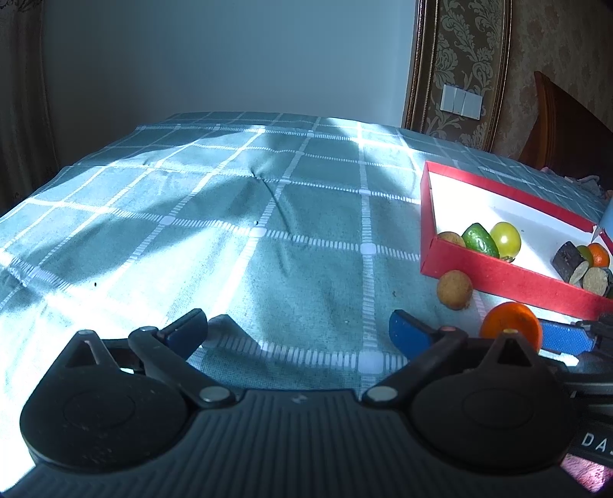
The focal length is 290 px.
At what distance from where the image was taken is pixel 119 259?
193 mm

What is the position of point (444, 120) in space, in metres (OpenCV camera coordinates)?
(0.474, -0.396, 0.781)

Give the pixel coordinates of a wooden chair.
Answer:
(567, 123)

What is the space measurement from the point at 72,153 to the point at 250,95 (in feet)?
2.24

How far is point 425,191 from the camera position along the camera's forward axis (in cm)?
26.0

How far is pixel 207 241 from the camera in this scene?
0.716 ft

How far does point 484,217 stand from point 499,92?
826 mm

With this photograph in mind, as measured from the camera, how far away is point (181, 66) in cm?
68.3

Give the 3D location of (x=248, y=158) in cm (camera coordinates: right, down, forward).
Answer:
(-6.9, -11.3, 37.0)

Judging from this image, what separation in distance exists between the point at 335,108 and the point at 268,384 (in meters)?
0.84

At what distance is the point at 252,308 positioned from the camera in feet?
0.56

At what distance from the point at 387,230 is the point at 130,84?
0.89 m

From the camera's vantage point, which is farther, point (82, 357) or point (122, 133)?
point (122, 133)

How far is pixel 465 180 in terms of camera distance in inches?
12.28

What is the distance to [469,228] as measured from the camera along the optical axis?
0.673 ft

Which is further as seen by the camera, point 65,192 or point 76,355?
point 65,192

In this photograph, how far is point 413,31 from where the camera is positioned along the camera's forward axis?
2.023ft

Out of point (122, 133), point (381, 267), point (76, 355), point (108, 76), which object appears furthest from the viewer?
point (122, 133)
